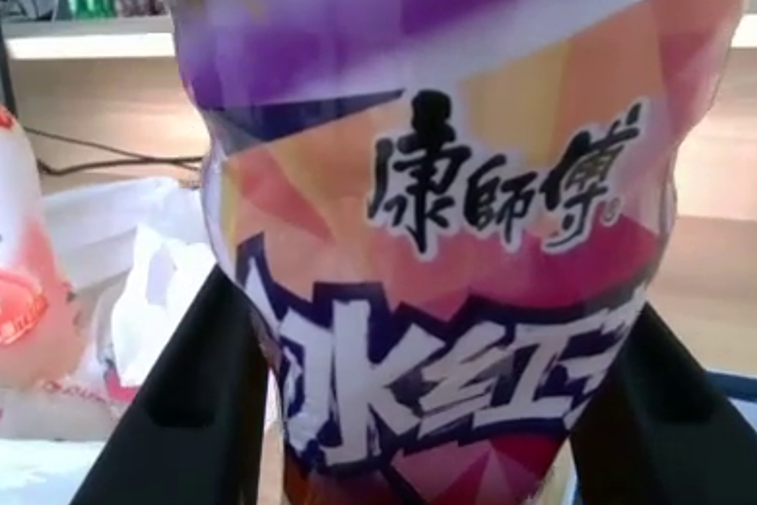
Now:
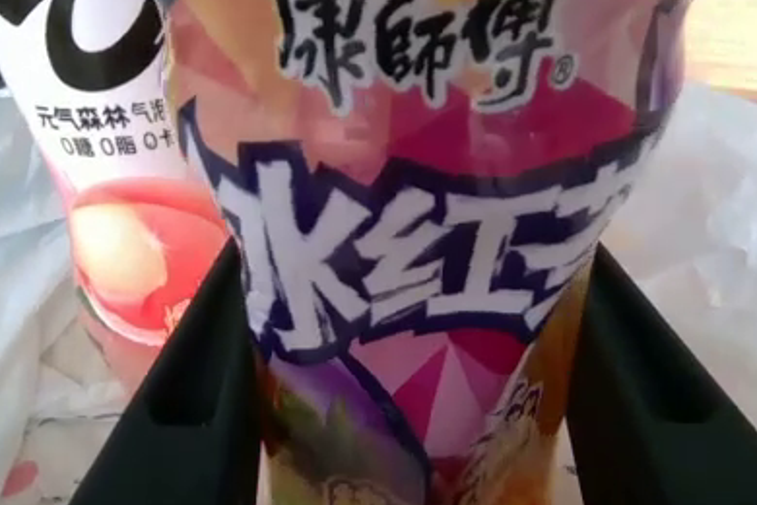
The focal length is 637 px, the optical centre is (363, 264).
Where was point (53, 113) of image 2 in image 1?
out of view
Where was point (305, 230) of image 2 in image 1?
moved
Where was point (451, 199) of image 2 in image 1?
moved
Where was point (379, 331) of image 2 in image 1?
moved
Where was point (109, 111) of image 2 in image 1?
out of view
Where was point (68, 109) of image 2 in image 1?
out of view
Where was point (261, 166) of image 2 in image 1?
moved
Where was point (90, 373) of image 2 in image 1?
out of view
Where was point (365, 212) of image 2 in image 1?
moved
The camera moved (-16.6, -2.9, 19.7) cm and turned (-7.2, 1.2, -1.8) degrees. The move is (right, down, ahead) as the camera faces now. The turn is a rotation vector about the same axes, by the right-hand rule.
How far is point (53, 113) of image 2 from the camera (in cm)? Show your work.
Same point in image 1: out of view, so can't triangulate
Depth by eye ≈ 13.9 cm
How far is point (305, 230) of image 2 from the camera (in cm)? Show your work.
Same point in image 1: it moved, so can't triangulate
Depth by eye ≈ 6.1 cm
